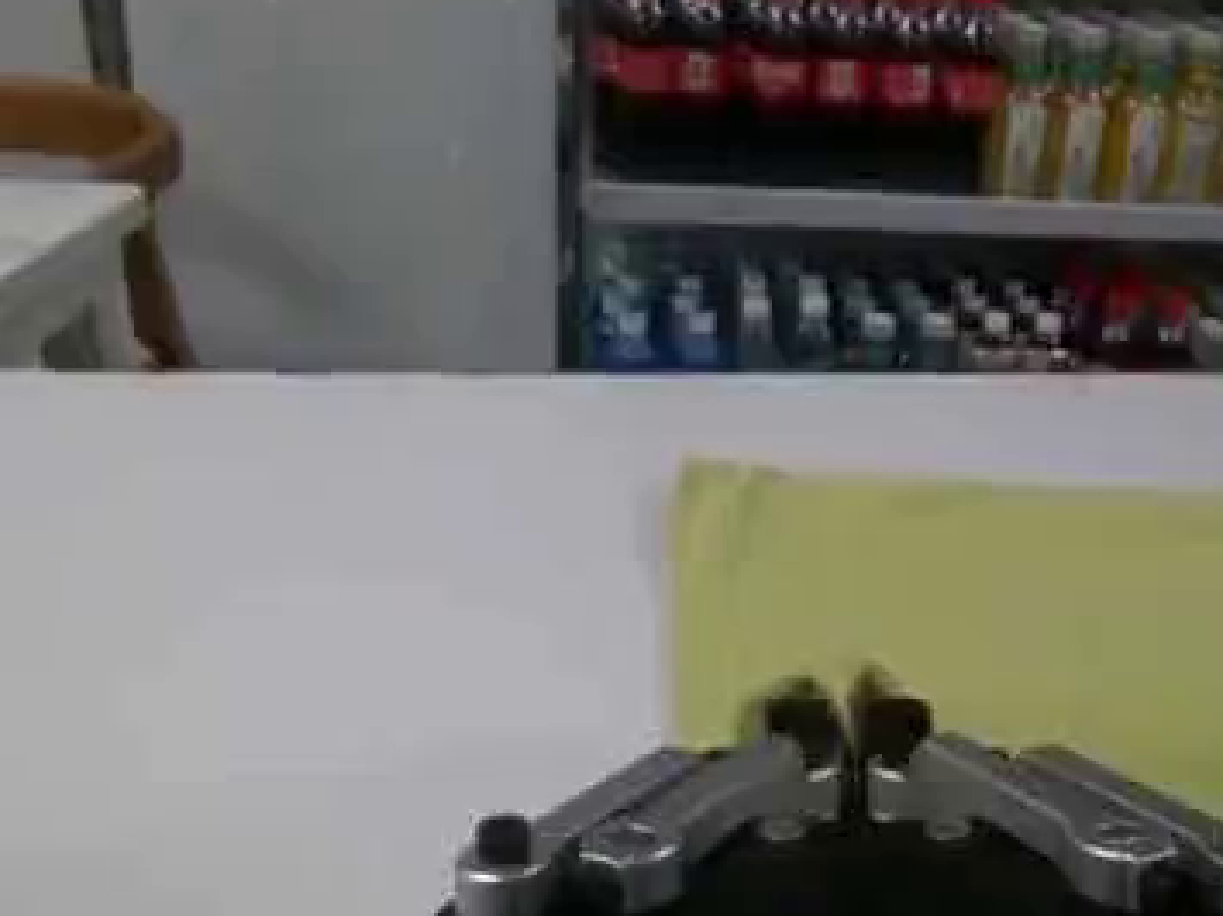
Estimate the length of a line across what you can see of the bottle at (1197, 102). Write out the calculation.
True size ≈ 19.3 cm
Edge pixels: (1185, 200), (1207, 29)
Size in the image = √((1207 - 1185)² + (200 - 29)²) = 172 px
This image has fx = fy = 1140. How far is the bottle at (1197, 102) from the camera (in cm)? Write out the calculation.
Depth = focal length × true size / size in the image = 1140 × 19.3 / 172 = 127.9 cm
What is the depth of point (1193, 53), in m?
1.296
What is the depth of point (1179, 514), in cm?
45.1
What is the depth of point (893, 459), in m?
0.482
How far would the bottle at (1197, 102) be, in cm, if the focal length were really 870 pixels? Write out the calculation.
Depth = focal length × true size / size in the image = 870 × 19.3 / 172 = 97.6 cm
